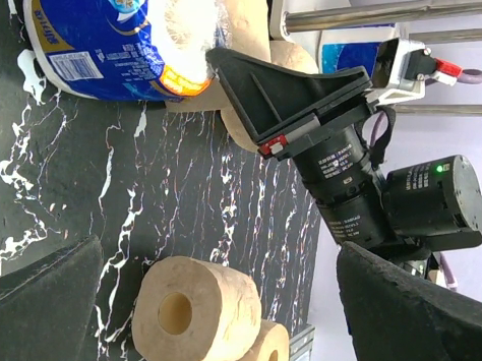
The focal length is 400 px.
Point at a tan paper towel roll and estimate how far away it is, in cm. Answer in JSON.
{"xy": [195, 321], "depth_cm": 39.0}
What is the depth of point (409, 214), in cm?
29.8
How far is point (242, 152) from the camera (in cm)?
60.3
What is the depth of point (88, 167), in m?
0.352
